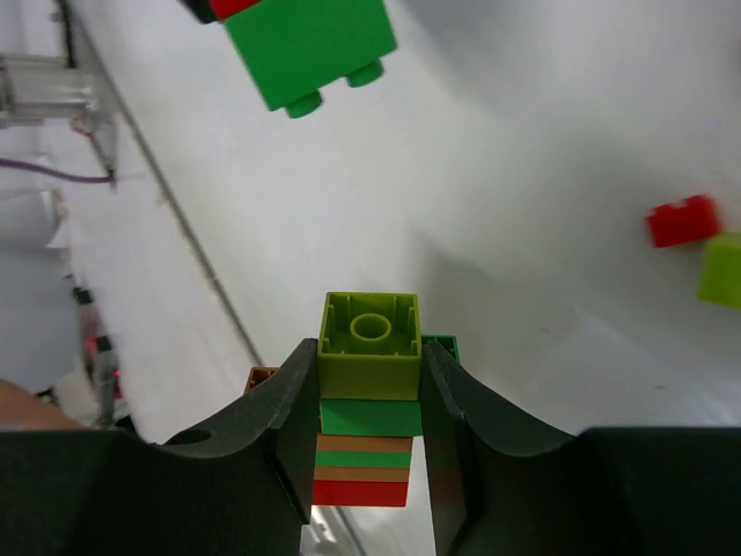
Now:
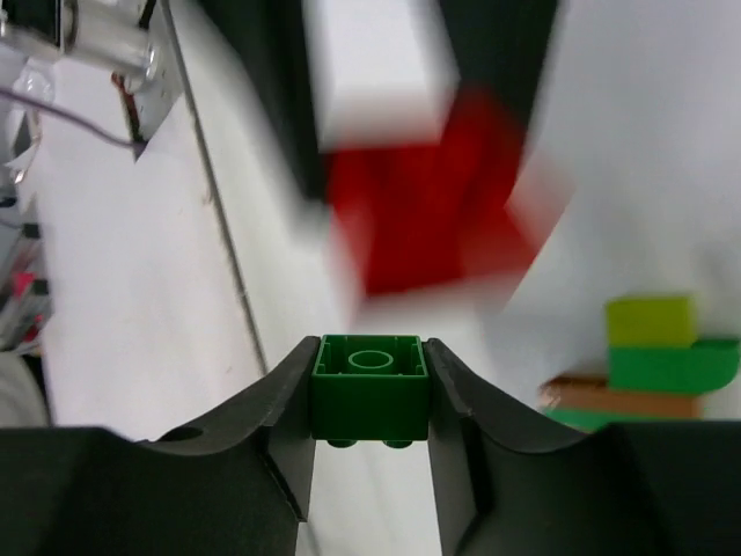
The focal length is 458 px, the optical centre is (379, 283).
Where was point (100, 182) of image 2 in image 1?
[104, 229]
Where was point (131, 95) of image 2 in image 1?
[90, 134]
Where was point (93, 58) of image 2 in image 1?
[37, 110]
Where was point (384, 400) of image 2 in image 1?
moved
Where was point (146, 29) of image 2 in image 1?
[76, 68]
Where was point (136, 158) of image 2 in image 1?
[113, 188]
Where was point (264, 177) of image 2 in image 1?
[189, 153]
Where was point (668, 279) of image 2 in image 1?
[541, 29]
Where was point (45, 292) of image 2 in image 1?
[109, 348]
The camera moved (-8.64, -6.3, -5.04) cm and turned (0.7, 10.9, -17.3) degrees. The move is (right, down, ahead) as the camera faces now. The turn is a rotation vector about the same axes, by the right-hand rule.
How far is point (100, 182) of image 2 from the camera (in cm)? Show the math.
Match in image 1: (104, 229)
Lens distortion: small
Without the rotation = (104, 229) rotated by (-0.7, -10.9, 17.3) degrees = (5, 122)
Disparity in x = 5 - 100 = -95 px
Pixels from centre = 5 - 379 = -374 px
Depth = (focal length * move right - pixels from centre * move ahead) / disparity = (458 * (-8.64) - (-374) * (-5.04)) / (-95) = (-3957.12 - 1884.96) / (-95) = -5842.08 / (-95) = 61.5 cm
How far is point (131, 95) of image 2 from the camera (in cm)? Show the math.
Match in image 1: (90, 134)
Lens distortion: small
Without the rotation = (90, 134) rotated by (-0.7, -10.9, 17.3) degrees = (23, 15)
Disparity in x = 23 - 131 = -108 px
Pixels from centre = 23 - 379 = -356 px
Depth = (focal length * move right - pixels from centre * move ahead) / disparity = (458 * (-8.64) - (-356) * (-5.04)) / (-108) = (-3957.12 - 1794.24) / (-108) = -5751.36 / (-108) = 53.3 cm
